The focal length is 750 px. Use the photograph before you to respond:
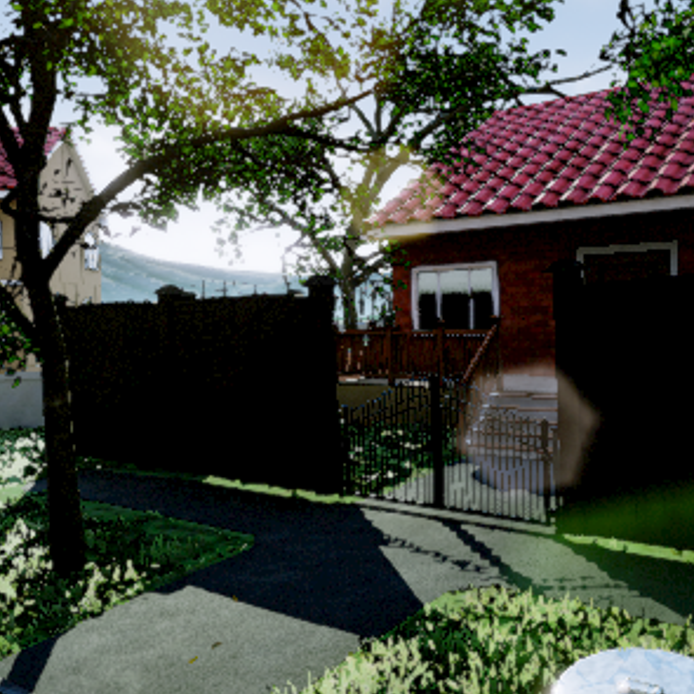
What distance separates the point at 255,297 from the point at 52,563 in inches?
150

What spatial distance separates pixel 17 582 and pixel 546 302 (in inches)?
356

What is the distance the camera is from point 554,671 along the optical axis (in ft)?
15.3

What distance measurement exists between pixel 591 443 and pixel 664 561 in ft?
3.85

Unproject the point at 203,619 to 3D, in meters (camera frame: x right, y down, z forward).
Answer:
(-1.05, 2.10, 6.21)

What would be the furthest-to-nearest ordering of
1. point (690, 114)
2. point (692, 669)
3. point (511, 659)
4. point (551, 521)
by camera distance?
point (690, 114) → point (551, 521) → point (511, 659) → point (692, 669)

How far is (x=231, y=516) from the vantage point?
350 inches

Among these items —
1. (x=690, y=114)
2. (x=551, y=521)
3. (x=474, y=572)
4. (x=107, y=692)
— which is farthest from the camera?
(x=690, y=114)

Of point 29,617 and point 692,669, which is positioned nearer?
point 692,669

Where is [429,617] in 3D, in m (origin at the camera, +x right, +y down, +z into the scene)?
(0.66, 2.02, 5.76)

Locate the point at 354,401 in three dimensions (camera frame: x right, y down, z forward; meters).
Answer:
(0.23, 0.94, 13.64)

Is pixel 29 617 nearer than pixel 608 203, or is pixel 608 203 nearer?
pixel 29 617

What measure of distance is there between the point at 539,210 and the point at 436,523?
6.44 m

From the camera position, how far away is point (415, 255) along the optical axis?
14.9 metres

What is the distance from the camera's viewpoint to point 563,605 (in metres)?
5.42

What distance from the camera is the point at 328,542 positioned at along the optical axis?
767 centimetres

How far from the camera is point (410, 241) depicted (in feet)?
49.2

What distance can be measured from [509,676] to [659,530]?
8.62ft

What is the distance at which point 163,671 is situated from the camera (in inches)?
217

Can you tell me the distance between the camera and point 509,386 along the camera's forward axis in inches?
468

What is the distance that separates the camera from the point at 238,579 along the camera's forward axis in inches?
273

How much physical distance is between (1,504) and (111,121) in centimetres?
570
